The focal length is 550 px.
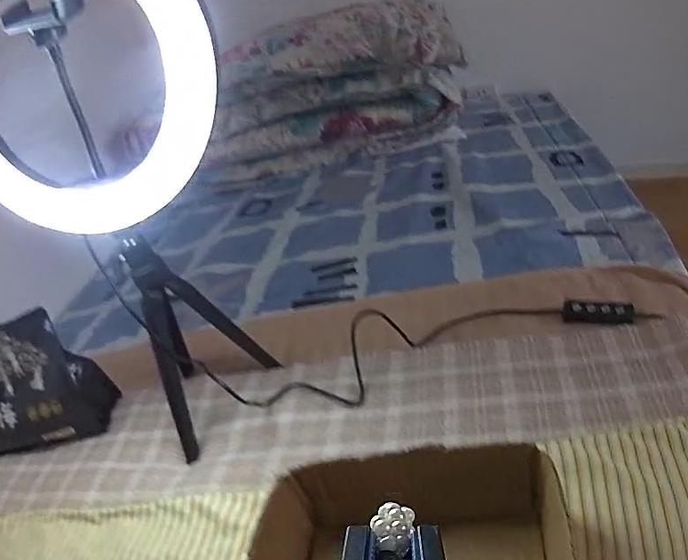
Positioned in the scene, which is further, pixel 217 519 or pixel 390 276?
pixel 390 276

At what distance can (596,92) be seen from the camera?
1419mm

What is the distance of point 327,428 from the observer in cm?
44.8

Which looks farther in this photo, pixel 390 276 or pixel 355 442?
pixel 390 276

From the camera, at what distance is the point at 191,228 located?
3.526ft

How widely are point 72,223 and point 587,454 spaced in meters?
0.445

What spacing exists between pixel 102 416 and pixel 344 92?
79.7 cm

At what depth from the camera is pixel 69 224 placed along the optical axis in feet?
1.395

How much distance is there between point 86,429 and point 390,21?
87.9cm

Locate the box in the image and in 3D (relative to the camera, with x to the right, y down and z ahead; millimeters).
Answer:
[271,522], at (-46, 142, 302)

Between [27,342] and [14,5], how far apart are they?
34.3 cm

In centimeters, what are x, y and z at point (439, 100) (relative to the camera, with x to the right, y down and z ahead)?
(18.6, -37.5, 107.1)

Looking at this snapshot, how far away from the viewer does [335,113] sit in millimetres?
1118

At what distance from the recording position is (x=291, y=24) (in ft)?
3.529

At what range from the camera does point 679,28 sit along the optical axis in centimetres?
125.0

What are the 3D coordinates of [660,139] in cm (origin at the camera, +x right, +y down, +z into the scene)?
(93.6, -48.0, 144.0)

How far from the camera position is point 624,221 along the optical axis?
25.99 inches

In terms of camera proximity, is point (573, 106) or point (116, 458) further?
point (573, 106)
